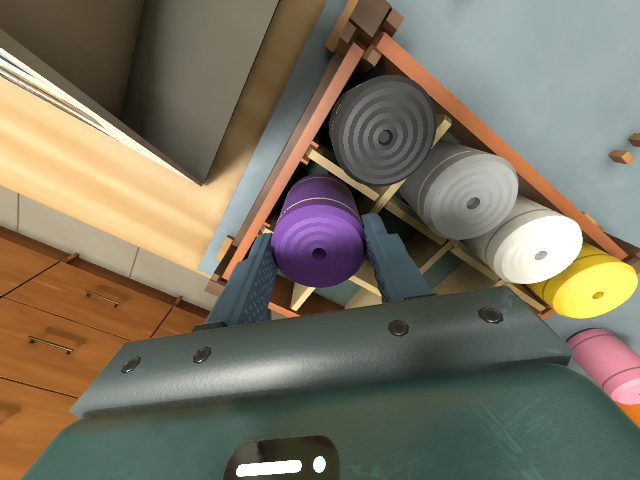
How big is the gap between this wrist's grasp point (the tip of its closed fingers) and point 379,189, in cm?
6.9

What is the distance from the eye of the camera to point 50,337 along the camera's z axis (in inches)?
36.35

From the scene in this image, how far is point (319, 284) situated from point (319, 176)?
0.079 metres

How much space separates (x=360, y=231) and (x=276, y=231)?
4.7cm

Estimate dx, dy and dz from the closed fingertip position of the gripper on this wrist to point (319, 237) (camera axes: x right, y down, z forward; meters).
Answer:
(0.000, 0.001, -0.020)

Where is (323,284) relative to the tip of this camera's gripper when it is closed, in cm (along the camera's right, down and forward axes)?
(0.3, 3.0, -0.3)

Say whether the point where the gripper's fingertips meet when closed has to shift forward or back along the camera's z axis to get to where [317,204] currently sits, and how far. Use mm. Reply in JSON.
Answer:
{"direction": "back", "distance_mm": 25}

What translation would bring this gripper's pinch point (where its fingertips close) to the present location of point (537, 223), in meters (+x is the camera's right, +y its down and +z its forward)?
(0.143, -0.009, 0.004)

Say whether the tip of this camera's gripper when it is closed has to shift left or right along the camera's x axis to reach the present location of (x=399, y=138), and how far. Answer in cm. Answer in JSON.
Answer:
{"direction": "right", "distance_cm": 4.4}

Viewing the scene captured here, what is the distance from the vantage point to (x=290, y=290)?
25.7 cm

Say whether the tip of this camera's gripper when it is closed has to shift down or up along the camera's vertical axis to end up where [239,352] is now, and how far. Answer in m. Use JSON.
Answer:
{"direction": "down", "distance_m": 0.030}

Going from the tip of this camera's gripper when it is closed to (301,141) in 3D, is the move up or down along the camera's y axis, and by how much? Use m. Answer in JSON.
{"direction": "up", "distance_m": 0.063}

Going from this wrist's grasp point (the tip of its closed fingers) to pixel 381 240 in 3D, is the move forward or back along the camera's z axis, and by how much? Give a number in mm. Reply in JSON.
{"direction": "back", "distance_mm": 39}

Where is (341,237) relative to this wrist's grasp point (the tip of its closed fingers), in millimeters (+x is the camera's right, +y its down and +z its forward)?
(13, 1, -20)

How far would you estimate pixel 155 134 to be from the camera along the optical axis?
0.214 m

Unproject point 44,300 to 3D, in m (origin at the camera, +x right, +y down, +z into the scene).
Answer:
(-1.151, 0.253, 0.998)

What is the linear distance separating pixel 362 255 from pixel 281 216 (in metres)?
0.052

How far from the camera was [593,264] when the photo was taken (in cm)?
17.7

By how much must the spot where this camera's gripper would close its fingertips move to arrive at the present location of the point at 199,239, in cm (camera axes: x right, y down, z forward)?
(-13.6, 0.1, 11.8)

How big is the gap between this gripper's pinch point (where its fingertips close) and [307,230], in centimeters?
2.3
